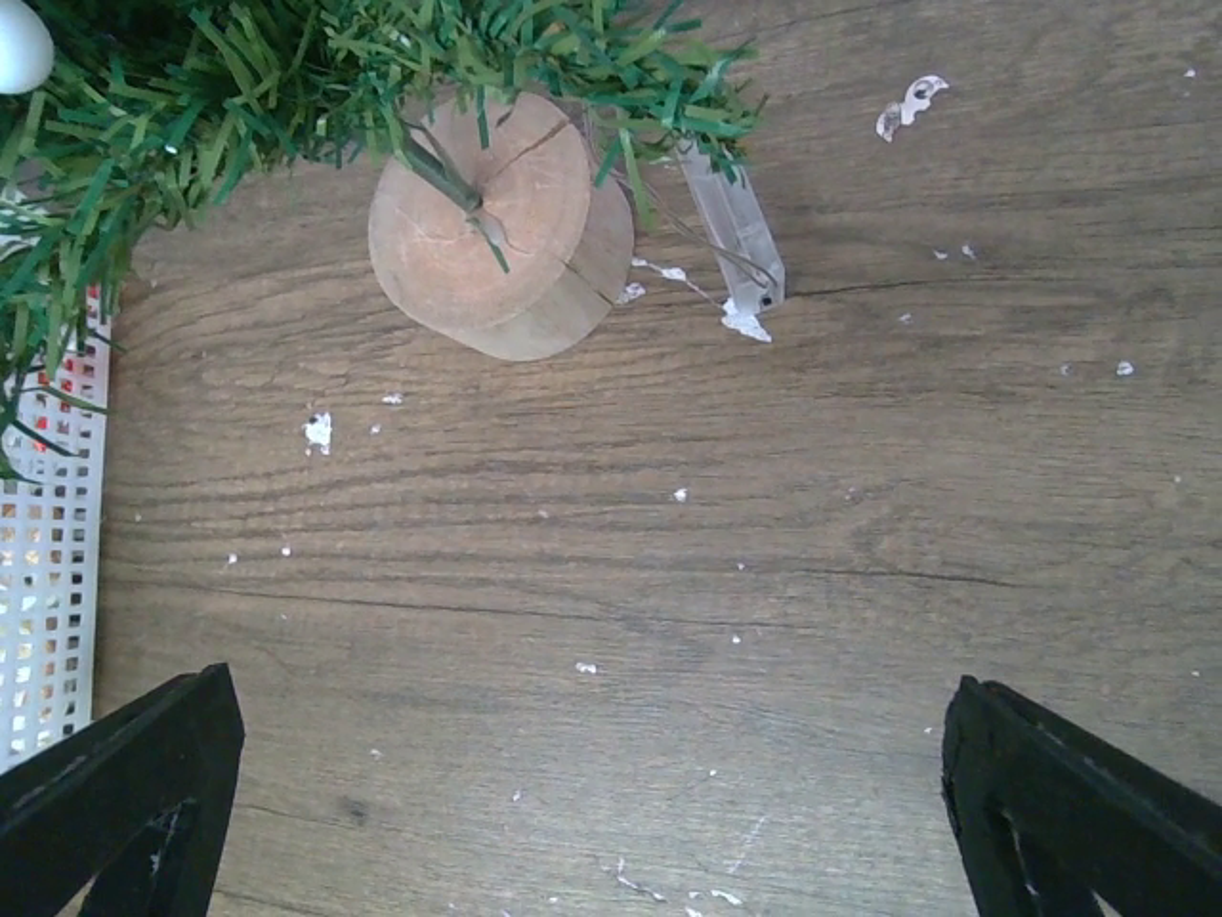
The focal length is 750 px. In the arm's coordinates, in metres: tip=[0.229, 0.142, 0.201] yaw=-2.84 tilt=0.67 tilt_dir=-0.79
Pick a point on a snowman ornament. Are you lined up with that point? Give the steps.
Snowman ornament: at (31, 48)
Where the gripper would land if lowered vertically: (795, 623)
Error right in the image ≈ -0.092 m
Error up in the image ≈ 0.101 m
Image right, in the arm's axes = (cos(yaw), sin(yaw)) = (cos(-2.84), sin(-2.84)) = (-0.955, -0.297)
Image up, in the arm's axes = (-sin(yaw), cos(yaw)) = (0.297, -0.955)
Move = error right * image right + error up * image up = -0.092 * (-0.955, -0.297) + 0.101 * (0.297, -0.955) = (0.118, -0.069) m
Goal = tip + move = (0.229, 0.142) + (0.118, -0.069) = (0.347, 0.073) m
Distance to move = sqrt(0.118^2 + (-0.069)^2) = 0.137 m
Lined up (within 0.02 m)? 0.137 >= 0.02, so no
